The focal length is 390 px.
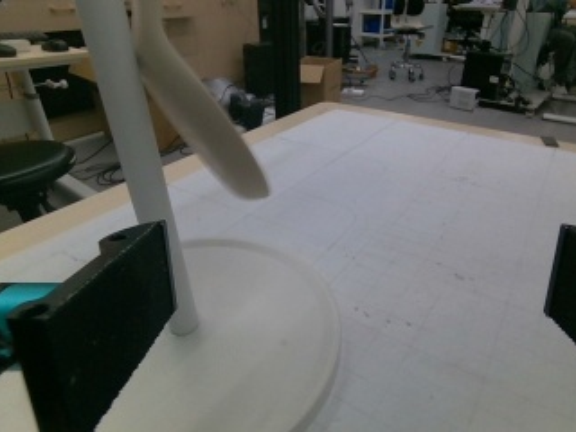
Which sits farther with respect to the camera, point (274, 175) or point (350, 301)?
point (274, 175)

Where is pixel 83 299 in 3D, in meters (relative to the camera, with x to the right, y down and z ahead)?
(-0.033, 0.014, 0.066)

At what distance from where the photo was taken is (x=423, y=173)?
51.1cm

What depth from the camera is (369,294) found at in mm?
305

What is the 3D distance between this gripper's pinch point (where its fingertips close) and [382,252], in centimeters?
25.3

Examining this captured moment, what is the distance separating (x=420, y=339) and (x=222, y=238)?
0.622 feet

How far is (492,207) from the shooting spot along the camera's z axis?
42.5cm

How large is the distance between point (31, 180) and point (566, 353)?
1.192 metres

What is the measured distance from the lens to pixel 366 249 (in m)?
0.359

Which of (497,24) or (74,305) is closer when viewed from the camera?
(74,305)

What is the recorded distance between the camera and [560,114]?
2945 millimetres

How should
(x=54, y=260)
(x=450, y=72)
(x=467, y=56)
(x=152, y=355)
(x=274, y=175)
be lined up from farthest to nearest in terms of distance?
(x=450, y=72) > (x=467, y=56) > (x=274, y=175) > (x=54, y=260) > (x=152, y=355)

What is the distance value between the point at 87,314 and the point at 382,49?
4911 mm

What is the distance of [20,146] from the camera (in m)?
1.216

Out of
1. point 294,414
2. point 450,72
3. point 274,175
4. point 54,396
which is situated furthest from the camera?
point 450,72

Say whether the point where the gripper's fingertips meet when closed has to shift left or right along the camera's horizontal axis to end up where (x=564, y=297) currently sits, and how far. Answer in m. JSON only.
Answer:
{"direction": "right", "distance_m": 0.037}

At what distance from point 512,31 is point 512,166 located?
3.250 m

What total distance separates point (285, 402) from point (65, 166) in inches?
44.48

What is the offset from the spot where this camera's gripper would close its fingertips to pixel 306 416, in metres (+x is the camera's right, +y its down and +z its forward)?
(-0.009, 0.101, 0.098)

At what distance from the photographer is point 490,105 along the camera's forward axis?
10.276 feet

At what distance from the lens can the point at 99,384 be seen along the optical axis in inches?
2.75

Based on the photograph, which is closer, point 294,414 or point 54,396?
point 54,396

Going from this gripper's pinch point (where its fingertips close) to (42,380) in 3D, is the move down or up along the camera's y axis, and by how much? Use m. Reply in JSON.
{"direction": "down", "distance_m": 0.017}

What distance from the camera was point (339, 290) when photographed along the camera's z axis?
309 millimetres

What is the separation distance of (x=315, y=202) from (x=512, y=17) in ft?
11.463

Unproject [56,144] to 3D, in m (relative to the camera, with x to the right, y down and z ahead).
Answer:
(-0.683, -0.211, 1.216)

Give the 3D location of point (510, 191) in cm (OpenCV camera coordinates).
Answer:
(27.5, -3.0, 46.0)
